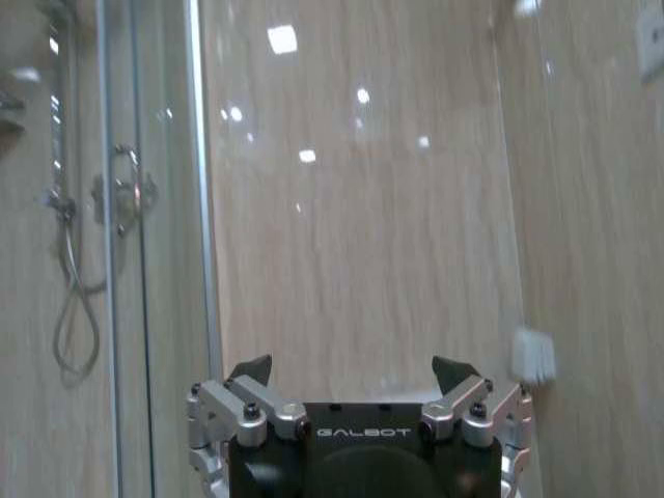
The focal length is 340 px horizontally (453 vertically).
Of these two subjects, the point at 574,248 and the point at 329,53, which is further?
the point at 329,53

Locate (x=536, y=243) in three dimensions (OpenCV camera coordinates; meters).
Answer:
(0.693, -0.011, 1.143)

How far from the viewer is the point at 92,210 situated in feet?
4.209

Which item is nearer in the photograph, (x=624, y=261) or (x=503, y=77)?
(x=624, y=261)

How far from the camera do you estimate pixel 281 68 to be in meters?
1.318

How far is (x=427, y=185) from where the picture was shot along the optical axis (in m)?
1.289

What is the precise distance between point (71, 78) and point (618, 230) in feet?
6.071

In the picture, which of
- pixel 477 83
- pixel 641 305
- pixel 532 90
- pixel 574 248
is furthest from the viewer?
pixel 477 83

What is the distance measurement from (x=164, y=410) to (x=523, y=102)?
152.5 centimetres

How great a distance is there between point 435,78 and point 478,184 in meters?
0.353

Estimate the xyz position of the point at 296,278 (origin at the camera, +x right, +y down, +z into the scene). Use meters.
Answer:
(-0.142, 0.085, 1.261)

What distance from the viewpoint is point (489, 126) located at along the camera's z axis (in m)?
1.303

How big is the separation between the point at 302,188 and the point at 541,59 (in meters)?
0.859

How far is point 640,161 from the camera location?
0.757 meters

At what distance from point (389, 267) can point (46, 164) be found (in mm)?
1350

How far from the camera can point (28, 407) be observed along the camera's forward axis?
4.000 ft

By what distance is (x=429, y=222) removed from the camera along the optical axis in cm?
127.9

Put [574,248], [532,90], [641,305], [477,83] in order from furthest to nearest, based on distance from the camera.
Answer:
[477,83], [532,90], [574,248], [641,305]

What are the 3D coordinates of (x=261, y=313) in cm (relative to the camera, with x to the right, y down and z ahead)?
(-26.8, 18.2, 124.9)

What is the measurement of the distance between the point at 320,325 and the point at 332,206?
33.7 centimetres

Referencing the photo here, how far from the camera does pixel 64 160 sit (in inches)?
50.57

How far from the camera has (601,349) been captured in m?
0.895

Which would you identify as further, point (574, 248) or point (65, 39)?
point (65, 39)
